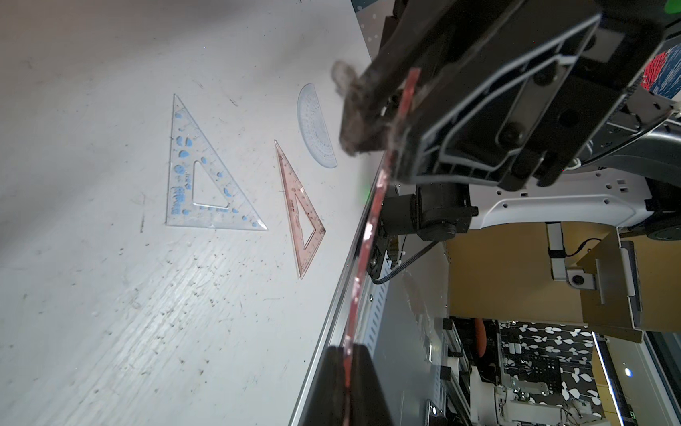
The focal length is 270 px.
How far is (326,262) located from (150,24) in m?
0.26

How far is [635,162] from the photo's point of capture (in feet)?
0.85

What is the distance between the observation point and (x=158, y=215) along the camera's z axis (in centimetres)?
18.0

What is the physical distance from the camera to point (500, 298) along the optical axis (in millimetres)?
1012

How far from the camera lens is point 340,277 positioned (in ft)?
1.16

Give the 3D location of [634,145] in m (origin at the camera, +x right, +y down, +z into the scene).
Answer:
(0.279, -0.060, 0.245)

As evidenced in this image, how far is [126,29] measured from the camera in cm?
17.5

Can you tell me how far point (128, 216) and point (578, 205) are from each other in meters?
0.46

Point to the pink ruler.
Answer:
[368, 225]

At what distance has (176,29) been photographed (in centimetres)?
20.2

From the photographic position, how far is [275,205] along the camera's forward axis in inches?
10.60

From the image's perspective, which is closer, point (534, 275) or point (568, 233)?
point (568, 233)

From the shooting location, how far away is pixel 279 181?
27.8cm

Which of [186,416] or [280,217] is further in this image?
[280,217]

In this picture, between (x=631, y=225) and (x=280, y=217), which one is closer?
(x=280, y=217)

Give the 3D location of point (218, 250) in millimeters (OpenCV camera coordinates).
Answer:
(-94, 27, 214)

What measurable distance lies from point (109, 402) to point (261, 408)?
114mm

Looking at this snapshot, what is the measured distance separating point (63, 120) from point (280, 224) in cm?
16.4
